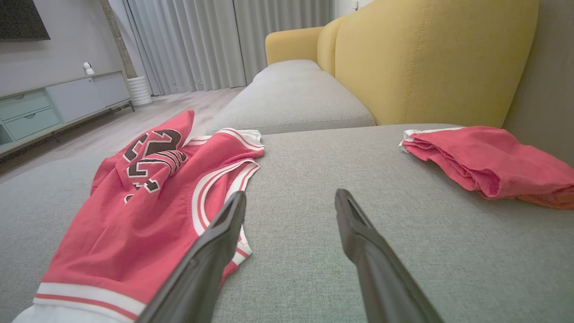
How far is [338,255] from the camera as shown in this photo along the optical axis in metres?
0.200

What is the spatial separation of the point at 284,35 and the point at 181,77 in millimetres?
2073

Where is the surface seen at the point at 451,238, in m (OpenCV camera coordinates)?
(0.155, 0.056, 0.204)

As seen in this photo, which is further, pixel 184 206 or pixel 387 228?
pixel 184 206

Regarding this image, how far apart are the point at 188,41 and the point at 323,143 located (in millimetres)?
4022

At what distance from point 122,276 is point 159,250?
0.034 metres

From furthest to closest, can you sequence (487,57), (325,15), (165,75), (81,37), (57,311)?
(165,75) > (325,15) > (81,37) > (487,57) > (57,311)

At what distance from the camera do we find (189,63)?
11.738 ft

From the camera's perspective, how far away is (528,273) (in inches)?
6.74

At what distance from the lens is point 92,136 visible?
209.2 centimetres

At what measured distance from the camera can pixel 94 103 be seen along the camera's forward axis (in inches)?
90.70

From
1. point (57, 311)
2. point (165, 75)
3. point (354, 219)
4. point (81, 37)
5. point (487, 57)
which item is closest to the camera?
point (354, 219)

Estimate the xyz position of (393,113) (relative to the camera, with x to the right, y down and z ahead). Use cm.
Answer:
(30.5, -19.0, 63.0)

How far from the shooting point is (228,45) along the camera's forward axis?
3473mm

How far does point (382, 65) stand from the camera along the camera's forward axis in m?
0.664

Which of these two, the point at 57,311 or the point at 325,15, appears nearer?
the point at 57,311

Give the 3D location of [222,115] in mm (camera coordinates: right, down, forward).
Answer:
(-228, -226, 777)

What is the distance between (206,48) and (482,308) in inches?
165.69

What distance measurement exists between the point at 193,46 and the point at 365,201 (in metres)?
4.165

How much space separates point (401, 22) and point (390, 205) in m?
0.547

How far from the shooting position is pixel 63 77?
87.74 inches

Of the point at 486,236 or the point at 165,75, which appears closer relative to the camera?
the point at 486,236

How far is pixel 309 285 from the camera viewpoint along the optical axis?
0.595 feet
